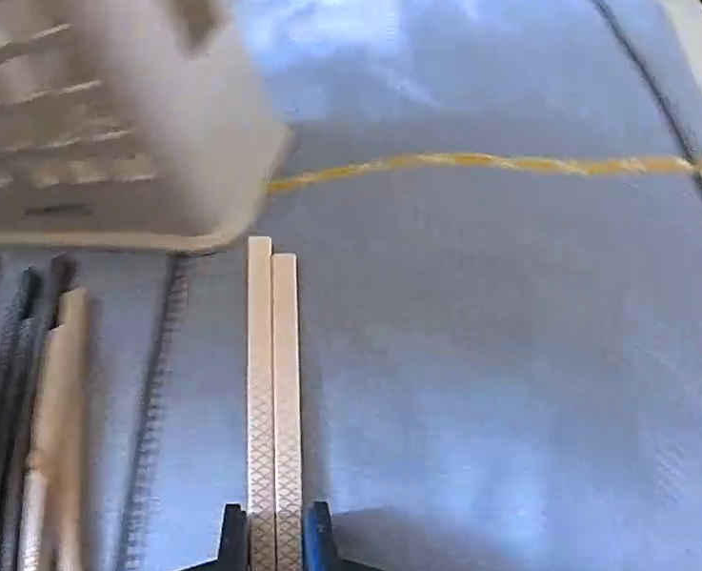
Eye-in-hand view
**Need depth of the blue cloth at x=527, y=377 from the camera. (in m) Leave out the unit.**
0.130

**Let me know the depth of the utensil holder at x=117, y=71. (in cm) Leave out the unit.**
12.0

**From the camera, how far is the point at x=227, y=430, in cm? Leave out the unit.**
13.7

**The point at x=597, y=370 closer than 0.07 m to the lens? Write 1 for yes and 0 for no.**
0

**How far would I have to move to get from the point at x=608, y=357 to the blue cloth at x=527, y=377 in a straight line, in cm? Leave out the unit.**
2.1

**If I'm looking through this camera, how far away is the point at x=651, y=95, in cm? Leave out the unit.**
17.5

